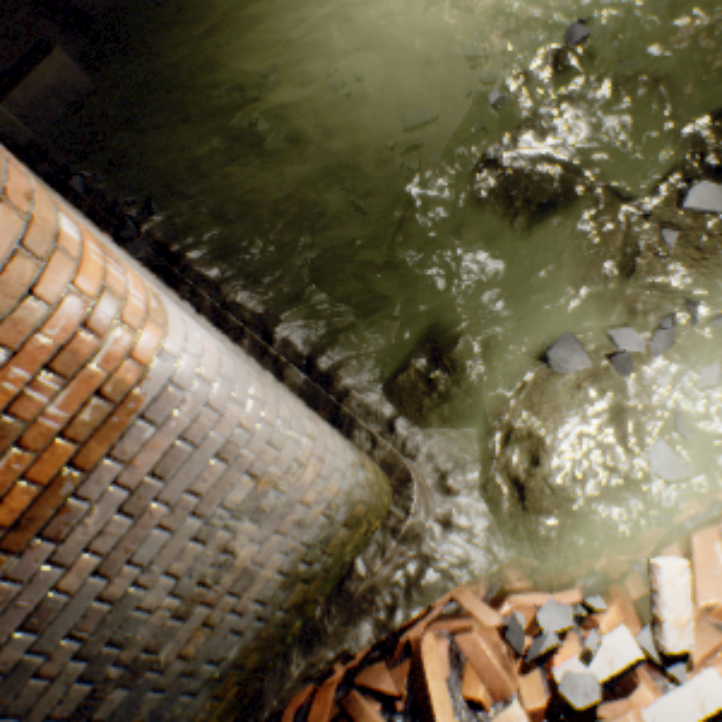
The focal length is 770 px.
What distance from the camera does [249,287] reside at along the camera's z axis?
4958mm

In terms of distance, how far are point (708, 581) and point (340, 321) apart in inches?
95.5

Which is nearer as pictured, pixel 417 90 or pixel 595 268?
pixel 595 268

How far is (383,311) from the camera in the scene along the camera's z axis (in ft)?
15.2

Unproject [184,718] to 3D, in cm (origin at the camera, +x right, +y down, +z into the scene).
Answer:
(-66, 134, 323)

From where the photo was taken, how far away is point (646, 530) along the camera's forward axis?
3.42 metres

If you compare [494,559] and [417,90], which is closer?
[494,559]

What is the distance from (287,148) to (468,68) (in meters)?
1.51

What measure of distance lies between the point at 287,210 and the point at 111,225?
47.5 inches

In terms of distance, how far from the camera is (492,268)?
4359mm

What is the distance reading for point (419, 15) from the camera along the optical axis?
19.7 ft

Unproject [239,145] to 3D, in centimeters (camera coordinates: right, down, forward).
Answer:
(-96, -176, 608)

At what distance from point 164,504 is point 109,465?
302 mm

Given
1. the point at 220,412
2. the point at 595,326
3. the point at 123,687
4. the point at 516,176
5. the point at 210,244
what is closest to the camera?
the point at 220,412

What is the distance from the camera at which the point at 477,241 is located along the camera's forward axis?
14.6ft

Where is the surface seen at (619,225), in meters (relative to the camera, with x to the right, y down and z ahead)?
(1.32, -0.71, 3.77)

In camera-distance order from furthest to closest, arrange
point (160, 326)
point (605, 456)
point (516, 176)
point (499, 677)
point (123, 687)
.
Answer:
point (516, 176)
point (605, 456)
point (499, 677)
point (123, 687)
point (160, 326)

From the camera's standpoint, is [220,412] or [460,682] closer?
[220,412]

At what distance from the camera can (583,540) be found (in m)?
3.51

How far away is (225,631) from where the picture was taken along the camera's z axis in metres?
3.13

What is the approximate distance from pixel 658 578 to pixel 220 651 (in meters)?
1.69

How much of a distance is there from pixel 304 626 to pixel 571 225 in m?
2.40

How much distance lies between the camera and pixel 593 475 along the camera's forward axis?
3.44m
